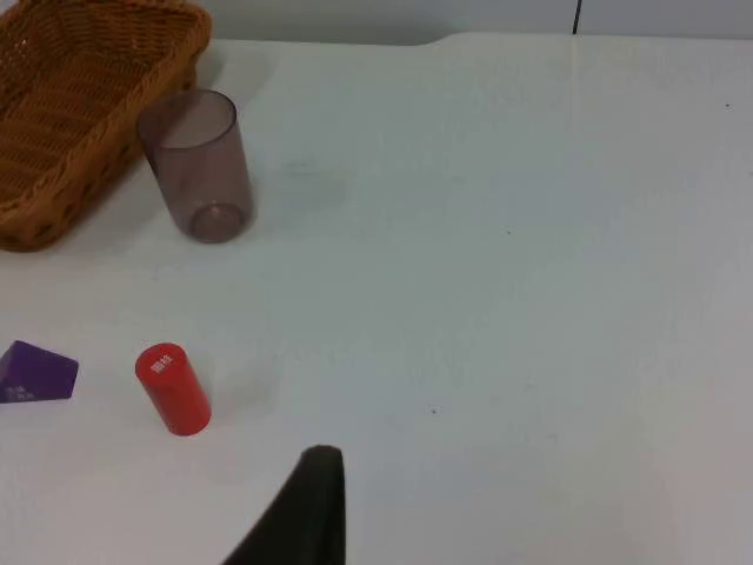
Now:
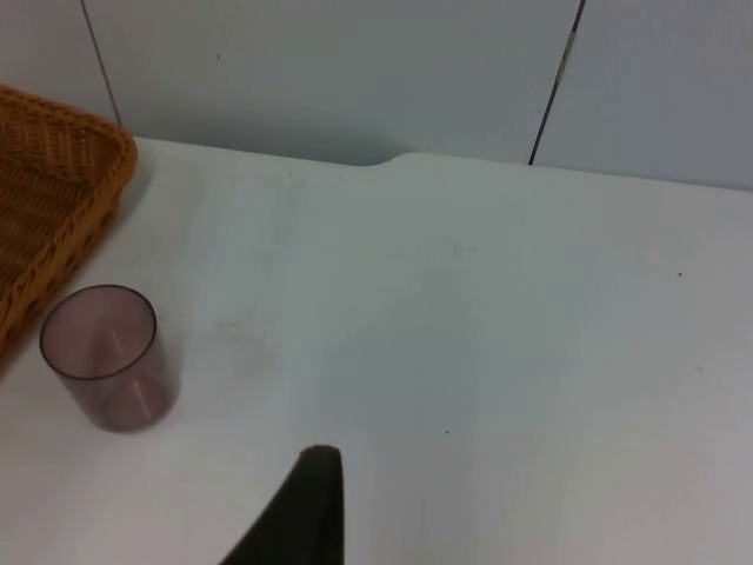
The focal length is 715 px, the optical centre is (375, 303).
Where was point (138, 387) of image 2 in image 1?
[221, 176]
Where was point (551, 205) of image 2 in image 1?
[597, 65]
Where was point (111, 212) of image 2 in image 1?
[189, 83]
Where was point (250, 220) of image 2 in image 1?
[313, 91]
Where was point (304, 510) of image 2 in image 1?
on the gripper
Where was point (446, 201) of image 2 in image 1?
[495, 68]
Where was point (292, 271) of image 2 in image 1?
[353, 125]
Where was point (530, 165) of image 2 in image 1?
[573, 34]
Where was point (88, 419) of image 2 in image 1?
[177, 227]
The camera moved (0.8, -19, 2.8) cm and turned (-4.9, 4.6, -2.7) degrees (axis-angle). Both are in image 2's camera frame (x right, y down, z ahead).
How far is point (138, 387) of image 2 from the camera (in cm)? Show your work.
Same point in image 1: (221, 176)
Lens distortion: small
Without the rotation = (221, 176) rotated by (4.9, -4.6, 2.7) degrees = (164, 100)
Parallax in y = 100 - 387 = -287 px
Pixels from centre = 100 - 303 = -203 px
Depth = (focal length * move down - pixels from centre * move ahead) / parallax = (715 * (-19) - (-203) * 2.8) / (-287) = (-13585 - (-568.4)) / (-287) = -13016.6 / (-287) = 45.4 cm
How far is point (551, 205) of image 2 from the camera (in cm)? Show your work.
Same point in image 1: (597, 65)
Lens distortion: small
Without the rotation = (597, 65) rotated by (4.9, -4.6, 2.7) degrees = (554, 11)
Parallax in y = 11 - 205 = -194 px
Pixels from centre = 11 - 303 = -292 px
Depth = (focal length * move down - pixels from centre * move ahead) / parallax = (715 * (-19) - (-292) * 2.8) / (-194) = (-13585 - (-817.6)) / (-194) = -12767.4 / (-194) = 65.8 cm
